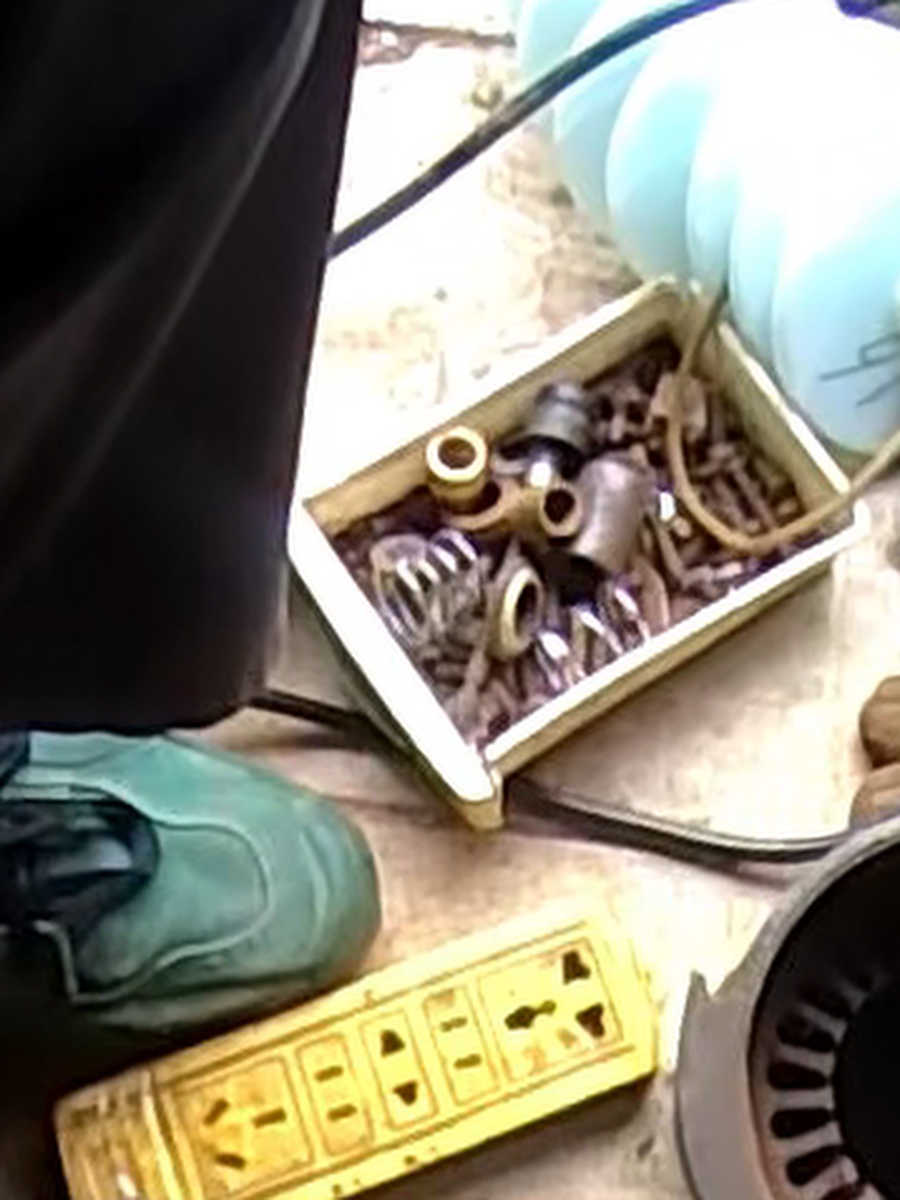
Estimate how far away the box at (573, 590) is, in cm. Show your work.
Edge pixels: (360, 702), (775, 388)
True size ≈ 17.7 cm
Apparent size = √((775 - 360)² + (702 - 388)²) = 520 px
Focal length ≈ 1930 px
Depth = focal length × true size / apparent size = 1930 × 17.7 / 520 = 65.7 cm
